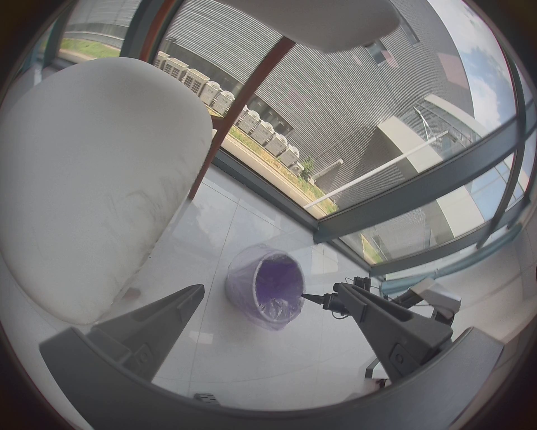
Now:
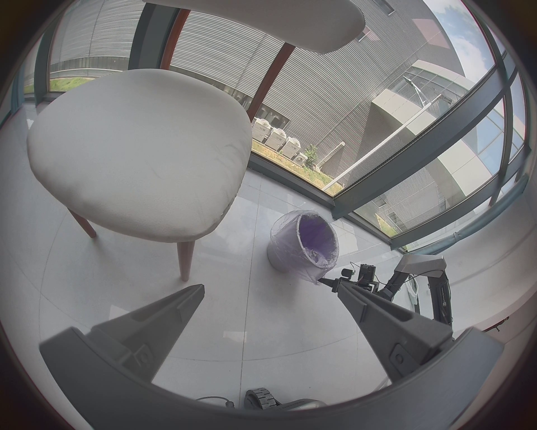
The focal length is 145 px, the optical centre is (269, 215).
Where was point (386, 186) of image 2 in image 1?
[376, 219]
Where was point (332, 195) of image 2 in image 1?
[318, 217]
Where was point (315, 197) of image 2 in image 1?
[298, 218]
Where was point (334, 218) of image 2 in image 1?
[315, 242]
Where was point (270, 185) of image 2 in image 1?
[250, 198]
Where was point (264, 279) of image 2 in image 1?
[222, 304]
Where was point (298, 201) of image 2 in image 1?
[278, 219]
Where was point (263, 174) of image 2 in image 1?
[245, 184]
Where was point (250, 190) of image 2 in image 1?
[226, 202]
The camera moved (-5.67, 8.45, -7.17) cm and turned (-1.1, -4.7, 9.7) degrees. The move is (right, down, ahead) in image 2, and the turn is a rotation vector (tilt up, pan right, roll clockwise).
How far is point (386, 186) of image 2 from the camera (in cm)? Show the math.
Same point in image 1: (376, 219)
Lens distortion: too large to triangulate
Depth ≈ 73.8 cm
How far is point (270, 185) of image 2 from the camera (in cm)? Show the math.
Same point in image 1: (250, 198)
Lens distortion: small
Corrected for the turn = (250, 198) rotated by (1.1, 4.7, -9.7) degrees = (259, 198)
Parallax in y = 198 − 185 = 13 px
Pixels from centre = 198 − 215 = -17 px
Depth = (focal length × move down − pixels from centre × move ahead) ÷ parallax = (145 × 8.45 − (-17) × (-7.17)) ÷ 13 = (1225.25 − 121.89) ÷ 13 = 1103.36 ÷ 13 = 84.9 cm
